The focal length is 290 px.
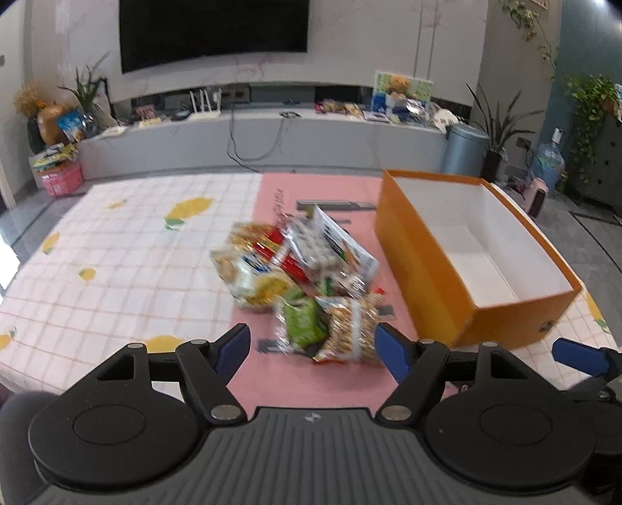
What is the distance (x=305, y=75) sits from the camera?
1518mm

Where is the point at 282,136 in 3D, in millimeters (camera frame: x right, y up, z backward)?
(-173, 700, -1528)

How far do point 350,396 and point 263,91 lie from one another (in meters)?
1.825

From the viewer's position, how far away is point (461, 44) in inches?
51.91

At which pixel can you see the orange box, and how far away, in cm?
(439, 279), 29.5 cm

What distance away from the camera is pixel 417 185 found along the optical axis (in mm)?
464

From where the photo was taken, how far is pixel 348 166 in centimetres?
166.4

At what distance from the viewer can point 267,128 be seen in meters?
1.494

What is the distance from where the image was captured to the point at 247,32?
122.8 cm

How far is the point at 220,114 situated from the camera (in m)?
1.504

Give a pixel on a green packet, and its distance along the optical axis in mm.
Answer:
(301, 324), 314 mm

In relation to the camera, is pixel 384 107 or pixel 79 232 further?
pixel 384 107

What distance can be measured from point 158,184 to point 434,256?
0.631 metres

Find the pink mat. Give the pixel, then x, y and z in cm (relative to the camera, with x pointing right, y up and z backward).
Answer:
(311,377), at (-0.2, -12.8, -29.9)

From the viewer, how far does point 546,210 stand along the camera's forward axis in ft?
5.118

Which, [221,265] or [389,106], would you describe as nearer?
[221,265]

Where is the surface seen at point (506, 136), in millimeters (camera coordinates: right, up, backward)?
(1331, 849, -1531)

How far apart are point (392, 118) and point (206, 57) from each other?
1.208 metres

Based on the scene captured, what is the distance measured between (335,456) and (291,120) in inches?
64.53

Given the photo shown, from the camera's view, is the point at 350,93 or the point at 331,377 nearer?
the point at 331,377
